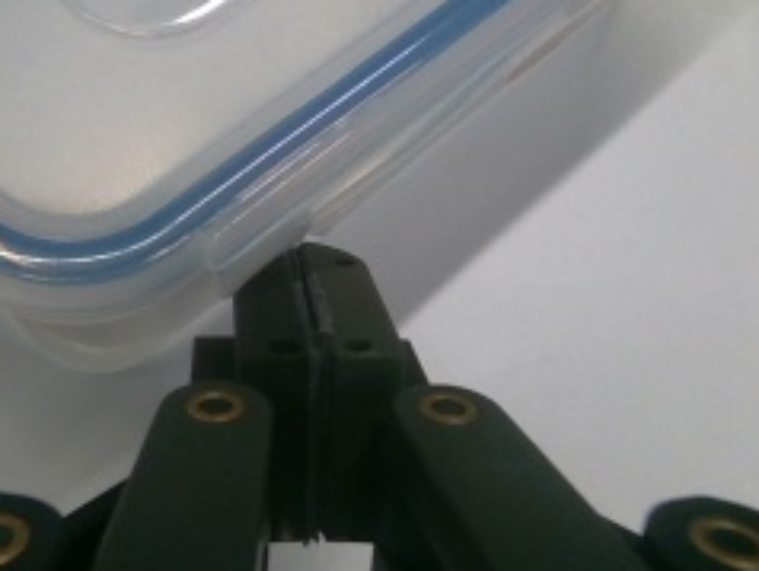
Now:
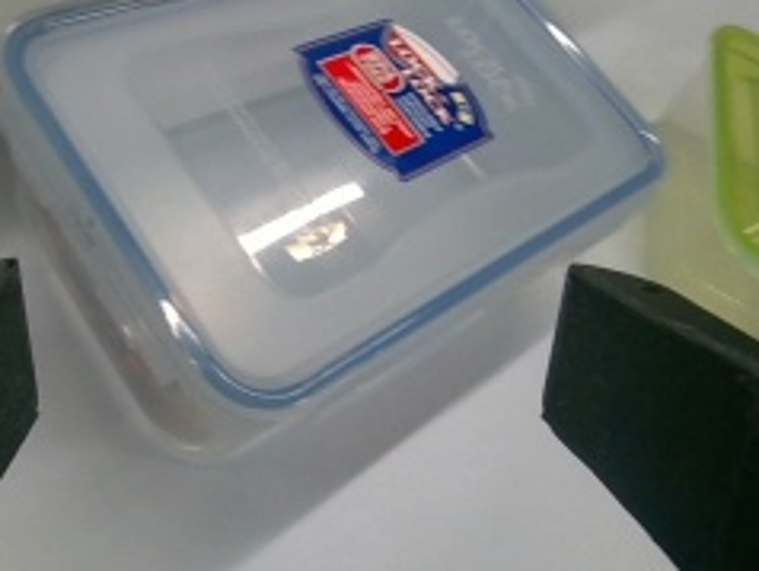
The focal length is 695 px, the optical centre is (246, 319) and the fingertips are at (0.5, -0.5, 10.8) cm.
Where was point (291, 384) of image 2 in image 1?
[139, 223]
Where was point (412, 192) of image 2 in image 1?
out of view
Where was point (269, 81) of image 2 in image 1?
out of view
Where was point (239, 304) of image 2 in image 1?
[18, 68]
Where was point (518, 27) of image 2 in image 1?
out of view
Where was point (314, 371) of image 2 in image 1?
[190, 188]
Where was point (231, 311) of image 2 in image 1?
[0, 85]
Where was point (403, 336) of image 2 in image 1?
[387, 85]
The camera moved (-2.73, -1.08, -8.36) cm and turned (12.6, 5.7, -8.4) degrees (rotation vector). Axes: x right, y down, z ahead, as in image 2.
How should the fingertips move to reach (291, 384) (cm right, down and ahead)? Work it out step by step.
In image 1: (139, 223)
Lens distortion: small
Corrected for the turn = (139, 223) rotated by (-12.6, -5.7, 8.4) degrees = (72, 356)
Shift in x = 72 − 291 = -219 px
Pixels from centre = 72 − 246 = -174 px
Depth = (focal length × move right − pixels from centre × move ahead) ÷ shift = (695 × (-2.73) − (-174) × (-8.36)) ÷ (-219) = (-1897.35 − 1454.64) ÷ (-219) = -3351.99 ÷ (-219) = 15.3 cm
Right of the camera = (x − centre x) × depth ÷ focal length = (291 − 246) × 15.3 ÷ 695 = 1.0 cm
Down from the camera = (y − centre y) × depth ÷ focal length = (384 − 319) × 15.3 ÷ 695 = 1.4 cm
From the fingertips = (right, down, depth) − fingertips = (1.0, 1.4, 15.3) − (0.5, -0.5, 10.8) = (0.5, 1.9, 4.5) cm
Between the fingers? no
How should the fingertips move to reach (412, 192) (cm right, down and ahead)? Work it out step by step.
In image 1: out of view, so can't triangulate
Estimated depth ≈ 18.6 cm
Right of the camera = (x − centre x) × depth ÷ focal length = (412 − 246) × 18.6 ÷ 695 = 4.4 cm
Down from the camera = (y − centre y) × depth ÷ focal length = (192 − 319) × 18.6 ÷ 695 = -3.4 cm
From the fingertips = (right, down, depth) − fingertips = (4.4, -3.4, 18.6) − (0.5, -0.5, 10.8) = (3.9, -2.9, 7.8) cm
Between the fingers? no
